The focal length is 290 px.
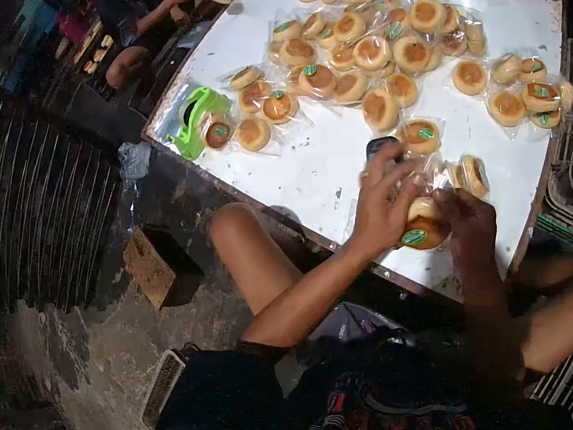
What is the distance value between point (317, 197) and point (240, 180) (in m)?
0.207

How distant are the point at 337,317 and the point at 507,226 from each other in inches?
16.10

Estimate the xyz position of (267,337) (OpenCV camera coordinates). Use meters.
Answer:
(-0.033, 0.172, 0.378)

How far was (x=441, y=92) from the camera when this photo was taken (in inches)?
22.09

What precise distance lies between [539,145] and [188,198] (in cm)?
115.1

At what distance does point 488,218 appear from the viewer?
0.289 m

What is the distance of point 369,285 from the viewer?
55.1 centimetres

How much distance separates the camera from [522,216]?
1.502 feet

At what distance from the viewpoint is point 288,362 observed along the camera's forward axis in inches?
17.69

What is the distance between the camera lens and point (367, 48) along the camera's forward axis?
1.851 feet

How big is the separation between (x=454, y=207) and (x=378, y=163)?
0.115 metres

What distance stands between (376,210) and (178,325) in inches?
38.52

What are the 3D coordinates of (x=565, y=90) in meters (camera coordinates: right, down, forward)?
(0.597, -0.276, 0.352)

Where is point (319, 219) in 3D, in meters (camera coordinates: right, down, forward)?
(0.073, 0.009, 0.641)

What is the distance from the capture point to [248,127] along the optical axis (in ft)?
2.297

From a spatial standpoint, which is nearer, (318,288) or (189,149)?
(318,288)

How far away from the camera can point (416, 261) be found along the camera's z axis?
0.545 m

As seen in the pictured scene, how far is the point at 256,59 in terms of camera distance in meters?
0.742

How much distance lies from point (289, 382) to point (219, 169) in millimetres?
542
